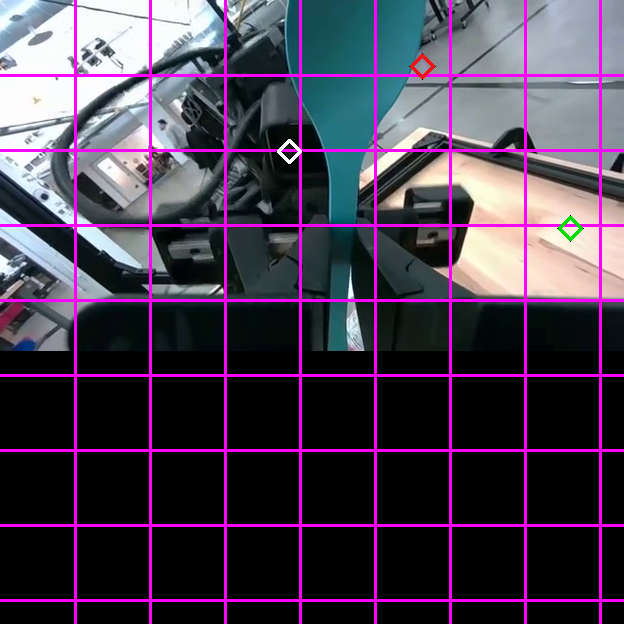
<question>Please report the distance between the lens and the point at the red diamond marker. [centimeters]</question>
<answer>415.4</answer>
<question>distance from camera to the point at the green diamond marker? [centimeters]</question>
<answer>41.2</answer>
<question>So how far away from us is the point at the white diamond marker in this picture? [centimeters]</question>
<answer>17.8</answer>
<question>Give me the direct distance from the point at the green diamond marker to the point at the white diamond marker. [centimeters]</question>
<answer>43.0</answer>
